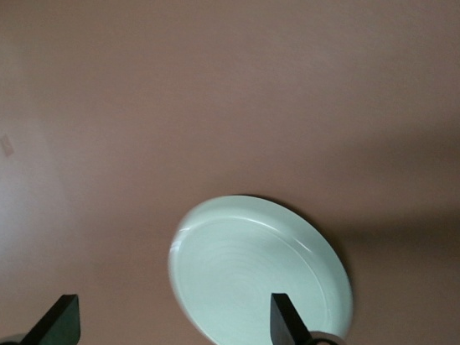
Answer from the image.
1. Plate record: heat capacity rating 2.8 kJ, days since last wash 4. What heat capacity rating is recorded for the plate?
2.8 kJ
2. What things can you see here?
A pale round plate, a brown surface, dark gripper fingers
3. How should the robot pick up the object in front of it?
Grip it gently by the rim
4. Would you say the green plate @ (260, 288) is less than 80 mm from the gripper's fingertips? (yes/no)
no
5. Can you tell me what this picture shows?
A pale green, round plate lies on a plain brown surface, with two dark gripper fingers at the bottom edge.
